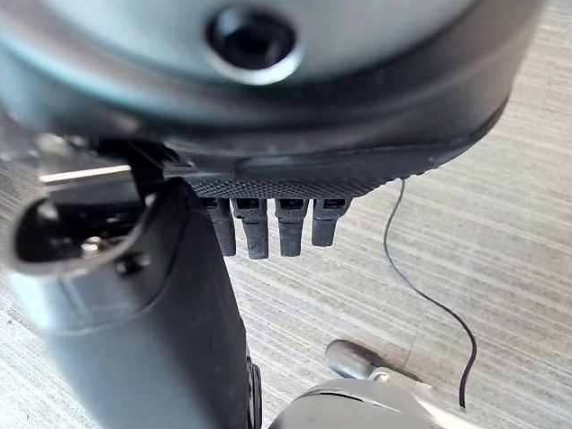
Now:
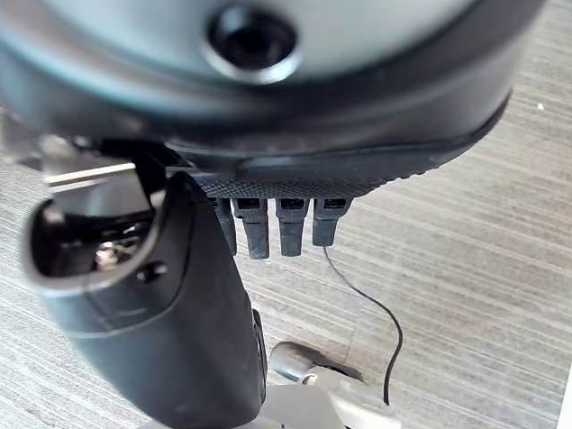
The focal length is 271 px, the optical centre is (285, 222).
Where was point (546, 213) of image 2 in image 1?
out of view
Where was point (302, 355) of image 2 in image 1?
[359, 355]
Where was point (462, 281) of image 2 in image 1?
[544, 290]
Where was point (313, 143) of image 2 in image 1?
on the gripper
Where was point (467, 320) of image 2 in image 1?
[548, 333]
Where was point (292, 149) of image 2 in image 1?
on the gripper
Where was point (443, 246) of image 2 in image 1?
[523, 250]
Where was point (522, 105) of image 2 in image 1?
out of view
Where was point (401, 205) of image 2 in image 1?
[474, 204]
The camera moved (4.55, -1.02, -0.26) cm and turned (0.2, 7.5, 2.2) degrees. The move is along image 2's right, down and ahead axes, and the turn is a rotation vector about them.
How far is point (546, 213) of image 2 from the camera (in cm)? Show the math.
Same point in image 1: out of view, so can't triangulate
Estimated depth ≈ 52.5 cm
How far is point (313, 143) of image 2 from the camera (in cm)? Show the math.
Same point in image 1: it moves with the camera, so can't triangulate
Estimated depth ≈ 5.8 cm
